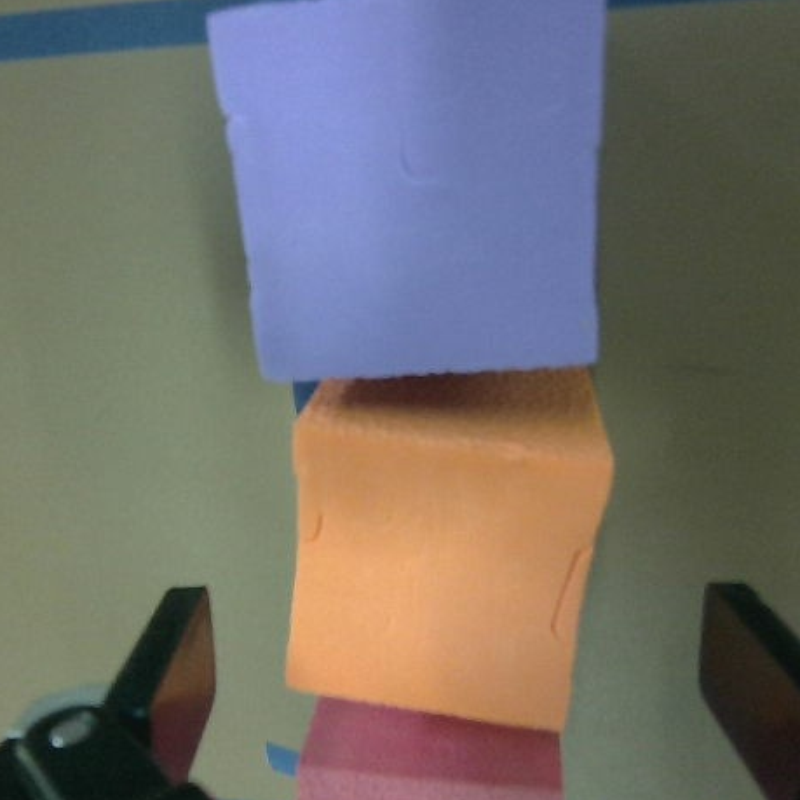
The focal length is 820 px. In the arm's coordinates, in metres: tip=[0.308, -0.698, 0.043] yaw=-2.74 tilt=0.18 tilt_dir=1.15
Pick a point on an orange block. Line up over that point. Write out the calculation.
Orange block: pixel (447, 546)
Going straight down, the gripper lands at: (456, 597)
Offset right in the picture ≈ -0.002 m
Offset up in the picture ≈ 0.011 m
Picture right, in the arm's axes = (cos(yaw), sin(yaw)) = (cos(-2.74), sin(-2.74)) = (-0.920, -0.391)
Picture up, in the arm's axes = (-sin(yaw), cos(yaw)) = (0.391, -0.920)
Move = offset right · picture right + offset up · picture up = -0.002 · (-0.920, -0.391) + 0.011 · (0.391, -0.920) = (0.006, -0.009) m
Goal = tip + move = (0.308, -0.698) + (0.006, -0.009) = (0.314, -0.707) m
Length of the move = √(0.006² + (-0.009)²) = 0.011 m
Lined up to begin with (within 0.02 m)? 0.011 < 0.02, so yes
